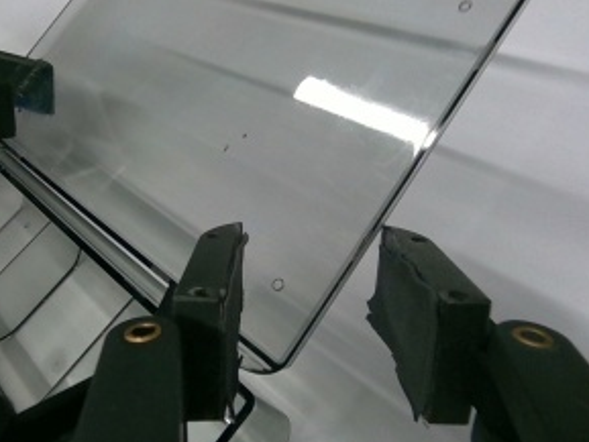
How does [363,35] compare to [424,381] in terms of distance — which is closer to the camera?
[424,381]

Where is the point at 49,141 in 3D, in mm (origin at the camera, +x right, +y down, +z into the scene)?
(-139, -45, 243)

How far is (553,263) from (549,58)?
0.091m

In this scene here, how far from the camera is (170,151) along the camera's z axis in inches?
8.29

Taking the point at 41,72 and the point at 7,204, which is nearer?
the point at 41,72

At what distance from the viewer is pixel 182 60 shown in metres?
0.247

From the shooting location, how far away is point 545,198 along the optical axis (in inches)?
5.93

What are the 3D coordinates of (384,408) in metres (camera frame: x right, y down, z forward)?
(0.026, 0.054, 0.128)

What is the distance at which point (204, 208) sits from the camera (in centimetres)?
18.6

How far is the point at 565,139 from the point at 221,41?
175mm

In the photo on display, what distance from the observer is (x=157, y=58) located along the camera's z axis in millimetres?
256

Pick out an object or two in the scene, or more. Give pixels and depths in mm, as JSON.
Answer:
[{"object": "lid", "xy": [263, 115], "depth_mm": 206}]

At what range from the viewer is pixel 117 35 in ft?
0.926

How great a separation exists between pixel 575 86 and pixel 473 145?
4.4 cm

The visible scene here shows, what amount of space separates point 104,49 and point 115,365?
273 mm

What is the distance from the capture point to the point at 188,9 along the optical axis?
27.3cm

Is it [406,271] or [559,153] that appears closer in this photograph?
[406,271]

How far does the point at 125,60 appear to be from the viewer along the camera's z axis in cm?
26.5
